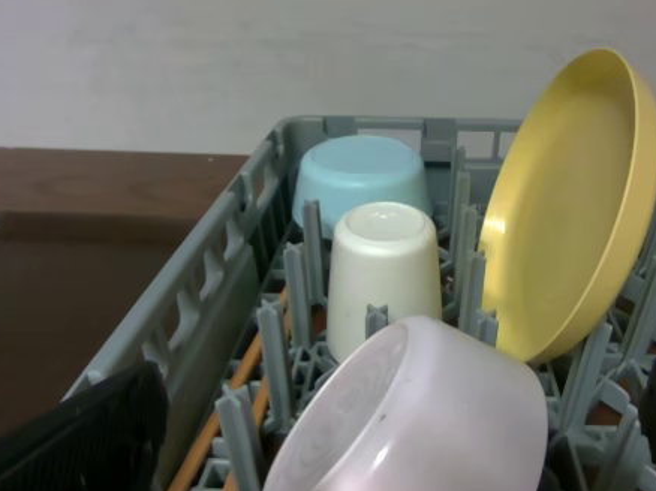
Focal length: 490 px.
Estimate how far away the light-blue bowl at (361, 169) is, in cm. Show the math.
Actual span: about 10.2 cm
Edge pixels: (294, 196), (423, 167)
Span in pixels = sqrt((423 - 294)^2 + (196 - 167)^2) = 132 px
Depth = focal length * actual span / span in pixels = 490 * 10.2 / 132 = 37.9 cm
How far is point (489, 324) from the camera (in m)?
0.23
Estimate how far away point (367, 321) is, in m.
0.25
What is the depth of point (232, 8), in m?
0.55
